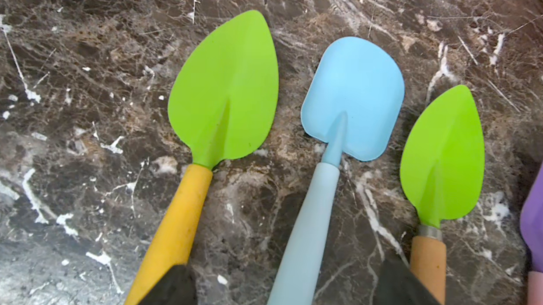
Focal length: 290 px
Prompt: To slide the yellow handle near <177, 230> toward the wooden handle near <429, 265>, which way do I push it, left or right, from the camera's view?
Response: right

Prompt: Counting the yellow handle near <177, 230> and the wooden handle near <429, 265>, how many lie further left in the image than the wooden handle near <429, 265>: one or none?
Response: one

